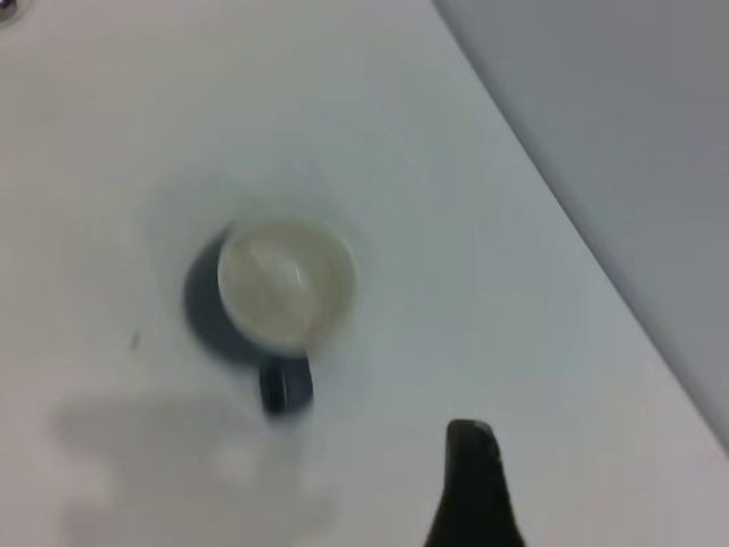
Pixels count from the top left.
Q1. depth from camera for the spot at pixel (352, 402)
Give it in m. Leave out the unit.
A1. 0.468

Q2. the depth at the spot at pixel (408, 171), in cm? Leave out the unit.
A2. 51.4

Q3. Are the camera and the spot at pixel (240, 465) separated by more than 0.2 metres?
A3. yes

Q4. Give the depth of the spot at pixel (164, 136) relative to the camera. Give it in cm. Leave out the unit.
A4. 44.8

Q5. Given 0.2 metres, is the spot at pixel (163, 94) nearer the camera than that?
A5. no

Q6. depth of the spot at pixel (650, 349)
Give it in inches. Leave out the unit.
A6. 22.6

